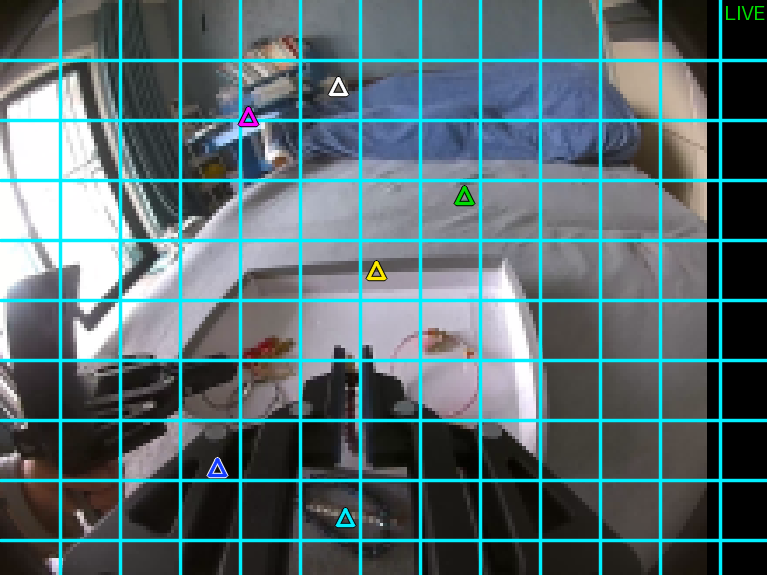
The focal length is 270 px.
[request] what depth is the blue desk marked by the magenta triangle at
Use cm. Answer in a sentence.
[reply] Looking through the camera, the blue desk marked by the magenta triangle is about 122.0 centimeters away.
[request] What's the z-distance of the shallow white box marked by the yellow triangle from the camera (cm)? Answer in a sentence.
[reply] Along the camera's viewing axis, the shallow white box marked by the yellow triangle is 26.9 centimeters out.
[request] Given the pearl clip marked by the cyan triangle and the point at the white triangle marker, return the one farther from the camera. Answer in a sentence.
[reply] Of the pearl clip marked by the cyan triangle and the point at the white triangle marker, the one farther from the camera is the point at the white triangle marker.
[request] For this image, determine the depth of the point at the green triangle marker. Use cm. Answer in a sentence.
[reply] The camera sees the point at the green triangle marker at a depth of 44.3 centimeters.
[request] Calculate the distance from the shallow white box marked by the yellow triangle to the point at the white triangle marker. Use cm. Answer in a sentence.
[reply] The Euclidean distance from the shallow white box marked by the yellow triangle to the point at the white triangle marker measures 154.5 centimeters.
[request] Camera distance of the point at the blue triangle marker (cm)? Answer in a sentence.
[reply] The point at the blue triangle marker is at a depth of 5.1 centimeters.
